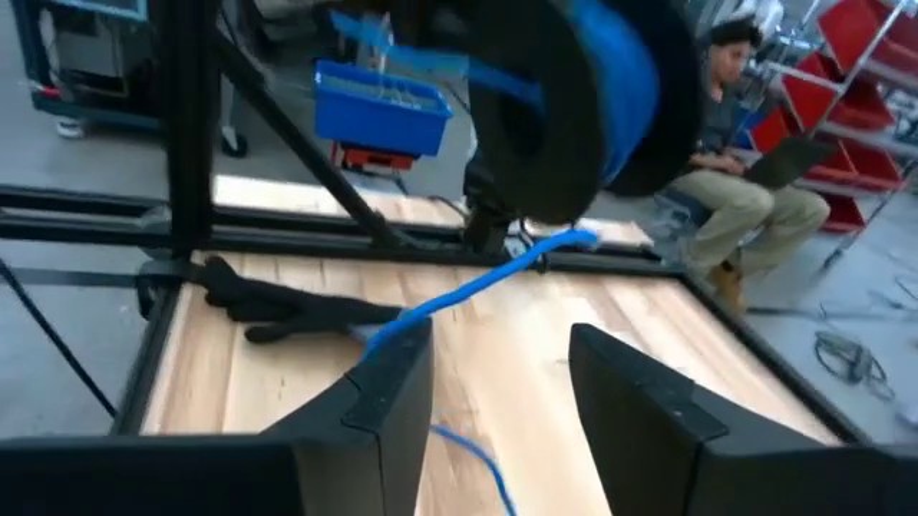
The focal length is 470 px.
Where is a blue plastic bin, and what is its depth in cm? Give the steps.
Pixel: (383, 112)
Edges: (316, 97), (445, 123)
Apparent span = sqrt((445 - 316)^2 + (123 - 97)^2) = 132 px
Actual span: about 51.8 cm
Distance from the camera = focal length * actual span / apparent span = 470 * 51.8 / 132 = 184.4 cm
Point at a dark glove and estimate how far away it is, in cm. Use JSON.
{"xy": [294, 310], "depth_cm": 44.5}
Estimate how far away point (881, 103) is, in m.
2.600
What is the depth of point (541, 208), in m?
0.135
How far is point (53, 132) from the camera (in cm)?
194.4
